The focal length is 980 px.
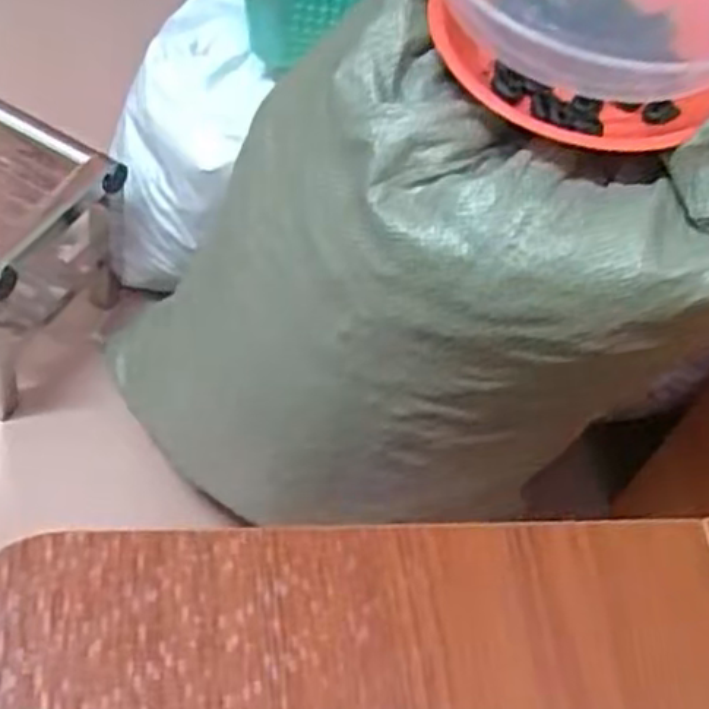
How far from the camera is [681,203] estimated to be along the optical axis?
58.1 cm

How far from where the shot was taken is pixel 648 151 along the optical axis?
582 mm

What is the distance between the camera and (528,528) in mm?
392

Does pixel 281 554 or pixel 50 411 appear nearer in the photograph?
pixel 281 554

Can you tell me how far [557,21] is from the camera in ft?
2.168

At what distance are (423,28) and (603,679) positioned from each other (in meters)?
0.413

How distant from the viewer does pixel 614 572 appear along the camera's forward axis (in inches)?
15.29

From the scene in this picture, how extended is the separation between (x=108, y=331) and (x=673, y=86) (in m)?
0.659

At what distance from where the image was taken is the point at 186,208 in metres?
0.960

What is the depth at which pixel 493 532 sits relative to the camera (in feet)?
1.265

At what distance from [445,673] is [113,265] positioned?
794 mm

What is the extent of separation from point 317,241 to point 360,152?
2.89 inches

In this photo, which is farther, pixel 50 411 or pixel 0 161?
pixel 50 411

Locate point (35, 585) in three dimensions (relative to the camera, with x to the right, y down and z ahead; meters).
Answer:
(-0.111, 0.080, 0.337)

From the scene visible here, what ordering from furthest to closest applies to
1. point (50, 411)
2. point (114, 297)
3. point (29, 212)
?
point (114, 297)
point (50, 411)
point (29, 212)

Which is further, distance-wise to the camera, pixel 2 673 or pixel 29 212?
pixel 29 212

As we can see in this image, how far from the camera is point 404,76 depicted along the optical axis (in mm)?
612

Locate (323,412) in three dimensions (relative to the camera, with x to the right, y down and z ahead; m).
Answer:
(-0.022, 0.040, 0.674)

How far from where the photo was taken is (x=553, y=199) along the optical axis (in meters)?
0.569

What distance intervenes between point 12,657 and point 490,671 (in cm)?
16.6

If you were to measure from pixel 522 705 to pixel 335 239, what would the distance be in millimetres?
334

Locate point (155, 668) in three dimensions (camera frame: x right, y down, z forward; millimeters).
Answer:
(-67, 105, 328)

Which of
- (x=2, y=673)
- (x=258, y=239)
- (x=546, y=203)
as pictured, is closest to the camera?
(x=2, y=673)
